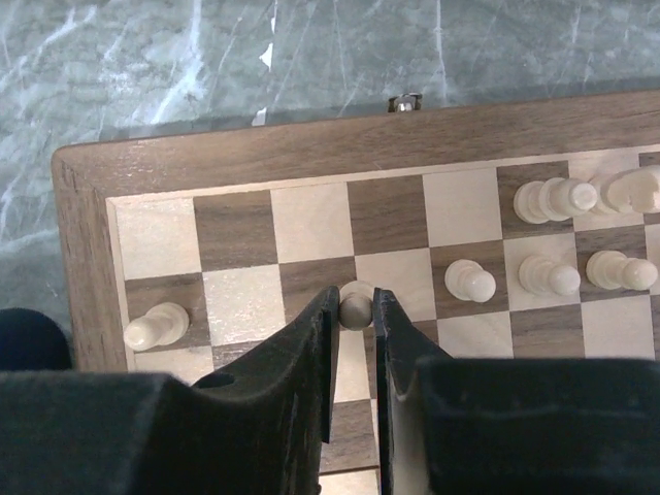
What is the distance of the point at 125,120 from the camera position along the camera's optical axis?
0.208 m

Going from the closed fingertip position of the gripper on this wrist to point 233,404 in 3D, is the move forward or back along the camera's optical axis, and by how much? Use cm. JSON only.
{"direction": "back", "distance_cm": 10.4}

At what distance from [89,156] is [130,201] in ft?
0.078

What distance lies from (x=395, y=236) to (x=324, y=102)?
72 mm

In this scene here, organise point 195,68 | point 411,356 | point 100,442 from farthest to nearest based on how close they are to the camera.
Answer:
1. point 195,68
2. point 411,356
3. point 100,442

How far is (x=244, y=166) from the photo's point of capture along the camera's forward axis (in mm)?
182

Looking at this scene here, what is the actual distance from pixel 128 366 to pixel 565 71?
231 millimetres

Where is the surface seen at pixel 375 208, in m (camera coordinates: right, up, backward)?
(0.019, 0.016, -0.180)

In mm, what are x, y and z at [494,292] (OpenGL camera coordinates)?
(68, -19, -179)

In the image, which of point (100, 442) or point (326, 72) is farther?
point (326, 72)

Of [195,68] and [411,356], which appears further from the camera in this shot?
[195,68]

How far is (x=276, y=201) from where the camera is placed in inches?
7.16

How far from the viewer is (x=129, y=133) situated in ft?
0.684

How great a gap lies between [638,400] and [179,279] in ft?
0.574

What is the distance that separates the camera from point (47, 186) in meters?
0.212

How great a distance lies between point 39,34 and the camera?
0.208 metres

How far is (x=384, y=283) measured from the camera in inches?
7.13

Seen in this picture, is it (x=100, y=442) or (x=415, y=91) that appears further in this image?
(x=415, y=91)

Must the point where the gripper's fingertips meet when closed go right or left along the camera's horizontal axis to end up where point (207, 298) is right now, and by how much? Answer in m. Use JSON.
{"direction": "left", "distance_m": 0.058}

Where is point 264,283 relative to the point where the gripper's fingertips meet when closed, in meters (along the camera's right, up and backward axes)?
(-0.035, 0.004, -0.035)

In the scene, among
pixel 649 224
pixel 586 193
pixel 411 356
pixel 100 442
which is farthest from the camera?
pixel 649 224

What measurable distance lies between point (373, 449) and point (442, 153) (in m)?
0.125

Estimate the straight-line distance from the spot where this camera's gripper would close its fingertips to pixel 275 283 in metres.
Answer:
0.046

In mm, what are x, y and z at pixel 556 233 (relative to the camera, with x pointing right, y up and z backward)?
(94, 6, -177)

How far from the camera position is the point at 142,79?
0.207 m

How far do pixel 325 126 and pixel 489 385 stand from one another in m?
0.159

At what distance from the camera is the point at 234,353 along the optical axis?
0.186 meters
